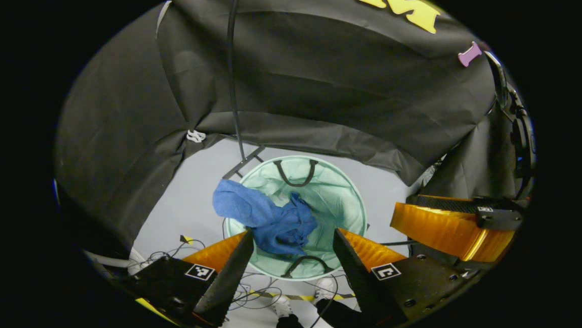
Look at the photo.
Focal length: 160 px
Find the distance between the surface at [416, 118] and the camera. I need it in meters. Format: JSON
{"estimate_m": 0.570}
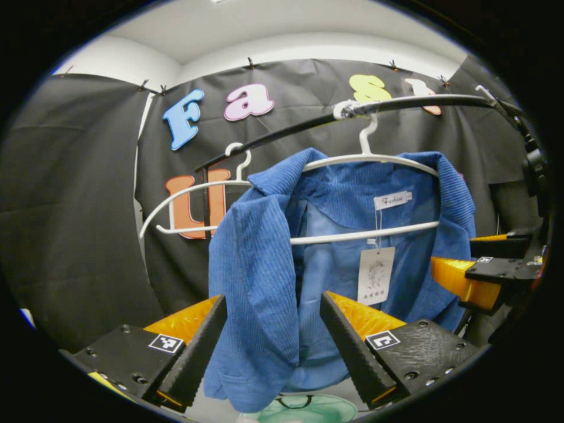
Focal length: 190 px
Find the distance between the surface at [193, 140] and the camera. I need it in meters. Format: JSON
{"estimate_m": 0.699}
